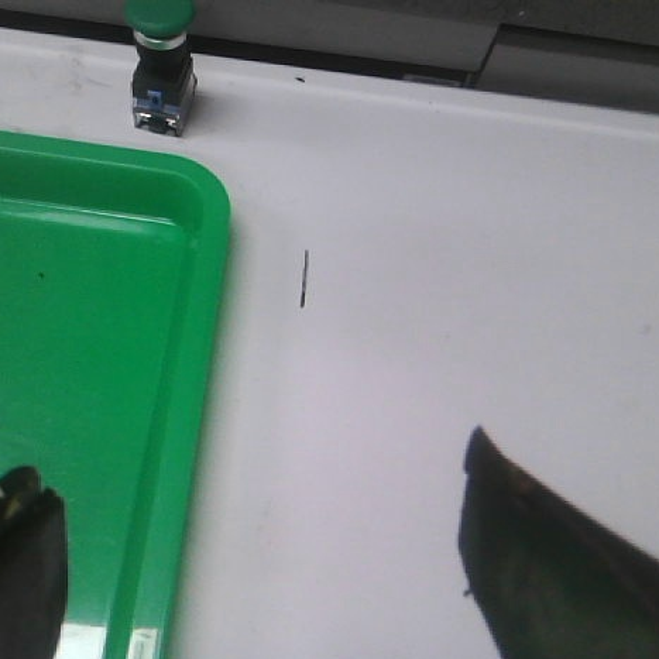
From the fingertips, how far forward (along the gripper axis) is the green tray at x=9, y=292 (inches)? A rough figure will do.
Approximately 10 in.
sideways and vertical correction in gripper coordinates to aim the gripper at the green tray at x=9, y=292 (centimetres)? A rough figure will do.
13 cm to the left, 4 cm down.
